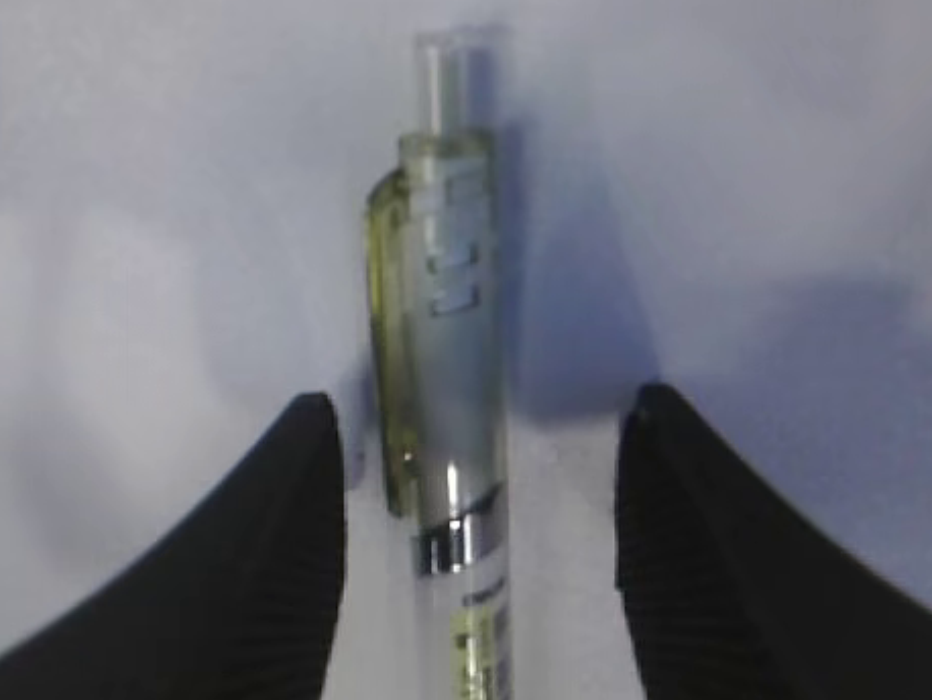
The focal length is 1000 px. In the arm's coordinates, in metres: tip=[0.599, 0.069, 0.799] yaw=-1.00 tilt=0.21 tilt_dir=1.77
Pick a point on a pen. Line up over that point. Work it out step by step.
Pen: at (430, 216)
Spot straight below the gripper: (476, 417)
Gap right in the picture ≈ -0.006 m
Gap up in the picture ≈ 0.026 m
Picture right, in the arm's axes = (cos(yaw), sin(yaw)) = (cos(-1.00), sin(-1.00)) = (0.540, -0.841)
Picture up, in the arm's axes = (-sin(yaw), cos(yaw)) = (0.841, 0.540)
Move = gap right · picture right + gap up · picture up = -0.006 · (0.540, -0.841) + 0.026 · (0.841, 0.540) = (0.019, 0.019) m
New position = tip + move = (0.599, 0.069) + (0.019, 0.019) = (0.618, 0.088) m
Distance to move = √(0.019² + 0.019²) = 0.027 m
Lined up before the move (within 0.02 m)? 0.027 ≥ 0.02, so no
